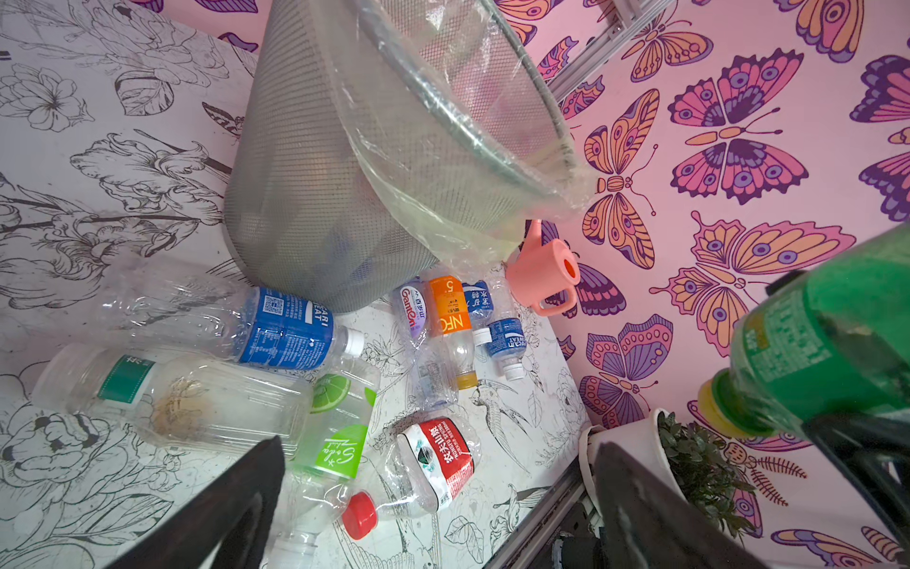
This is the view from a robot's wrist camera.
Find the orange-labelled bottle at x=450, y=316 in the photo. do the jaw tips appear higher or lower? lower
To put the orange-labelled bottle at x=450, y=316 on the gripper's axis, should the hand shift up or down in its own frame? down
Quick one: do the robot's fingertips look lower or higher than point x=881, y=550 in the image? higher
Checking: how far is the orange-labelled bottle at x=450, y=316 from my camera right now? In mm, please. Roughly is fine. 449
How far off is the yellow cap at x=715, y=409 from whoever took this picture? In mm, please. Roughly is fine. 180
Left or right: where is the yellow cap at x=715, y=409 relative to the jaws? right
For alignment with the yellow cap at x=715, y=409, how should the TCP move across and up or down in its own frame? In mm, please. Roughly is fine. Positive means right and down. (156, 55)
